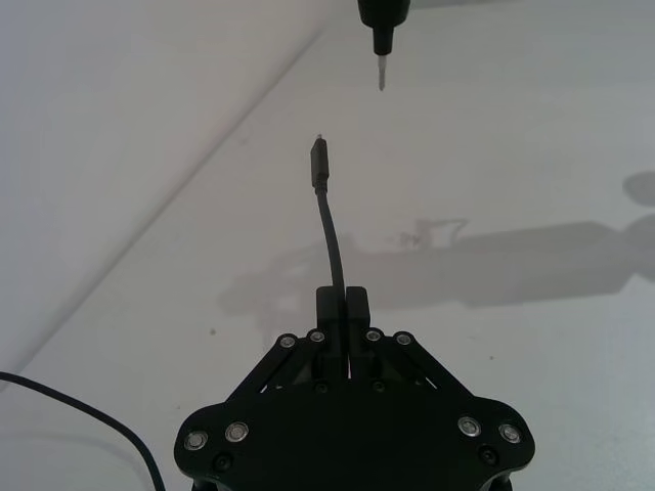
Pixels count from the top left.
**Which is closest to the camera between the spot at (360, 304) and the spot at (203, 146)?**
The spot at (360, 304).

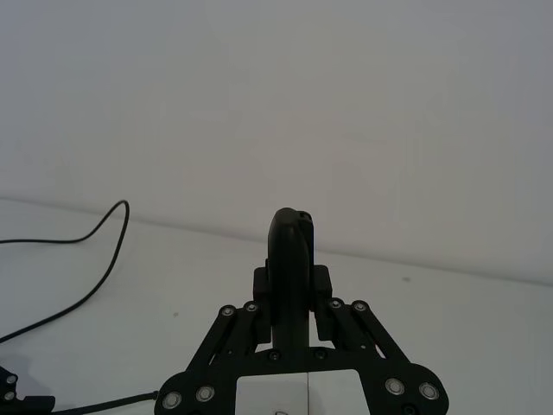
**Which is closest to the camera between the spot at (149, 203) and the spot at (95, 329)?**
The spot at (95, 329).

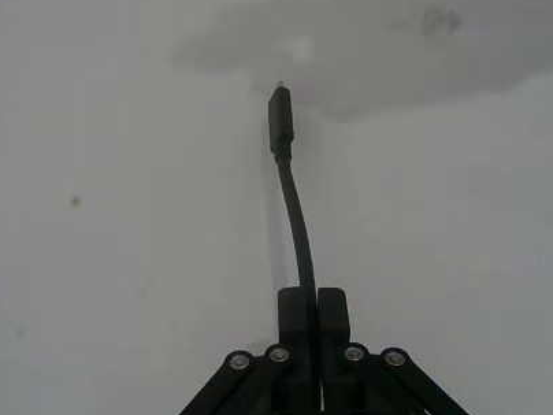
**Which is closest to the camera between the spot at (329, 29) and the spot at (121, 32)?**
The spot at (329, 29).

